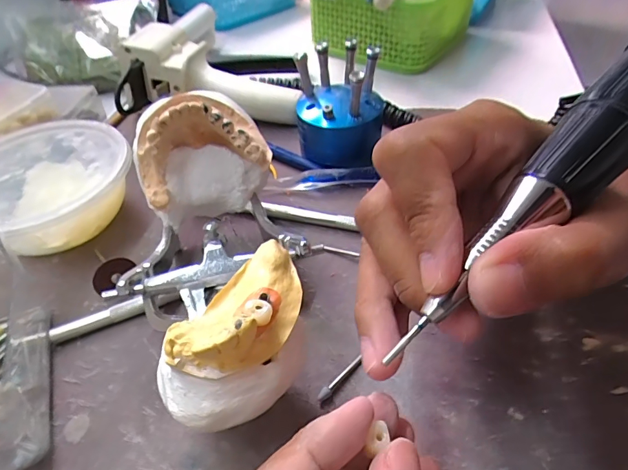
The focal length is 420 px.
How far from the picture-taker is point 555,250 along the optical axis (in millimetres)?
109

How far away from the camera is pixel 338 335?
20.6 cm

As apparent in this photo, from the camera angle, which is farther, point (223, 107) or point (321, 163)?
point (321, 163)

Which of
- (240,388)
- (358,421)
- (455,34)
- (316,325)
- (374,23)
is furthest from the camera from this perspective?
(455,34)

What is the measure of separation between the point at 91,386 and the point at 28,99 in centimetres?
22.6

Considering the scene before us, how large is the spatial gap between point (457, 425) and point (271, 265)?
0.10 m

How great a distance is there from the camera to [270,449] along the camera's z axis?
0.17 metres

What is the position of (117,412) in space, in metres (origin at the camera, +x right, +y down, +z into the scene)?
(-0.086, 0.078, 0.184)

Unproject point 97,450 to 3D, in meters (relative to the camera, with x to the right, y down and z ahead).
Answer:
(-0.089, 0.089, 0.174)

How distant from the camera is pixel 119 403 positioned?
18.7cm

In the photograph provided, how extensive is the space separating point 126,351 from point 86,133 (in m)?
0.15

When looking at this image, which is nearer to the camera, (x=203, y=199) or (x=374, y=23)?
(x=203, y=199)

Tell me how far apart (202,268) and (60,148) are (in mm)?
143

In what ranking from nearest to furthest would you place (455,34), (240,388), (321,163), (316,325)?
1. (240,388)
2. (316,325)
3. (321,163)
4. (455,34)

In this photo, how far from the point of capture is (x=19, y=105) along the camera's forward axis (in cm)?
30.0

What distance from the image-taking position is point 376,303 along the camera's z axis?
0.14m

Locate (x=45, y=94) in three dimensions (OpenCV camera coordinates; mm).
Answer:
(-196, -103, 307)

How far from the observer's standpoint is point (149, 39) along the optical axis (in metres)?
0.34

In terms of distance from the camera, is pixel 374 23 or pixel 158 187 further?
pixel 374 23

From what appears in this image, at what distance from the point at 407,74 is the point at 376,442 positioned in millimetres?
355

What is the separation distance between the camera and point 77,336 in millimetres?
210

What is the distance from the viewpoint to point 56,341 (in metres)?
0.21

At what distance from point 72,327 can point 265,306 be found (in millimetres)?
131
